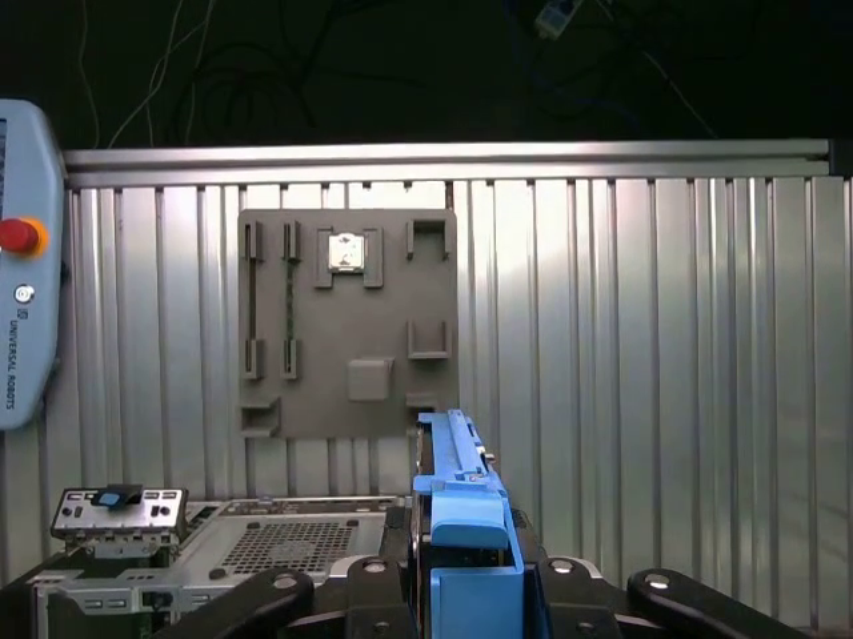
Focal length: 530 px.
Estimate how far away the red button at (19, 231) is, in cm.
46.6
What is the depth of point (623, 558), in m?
0.519
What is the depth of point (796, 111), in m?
1.378
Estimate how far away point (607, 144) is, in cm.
51.3
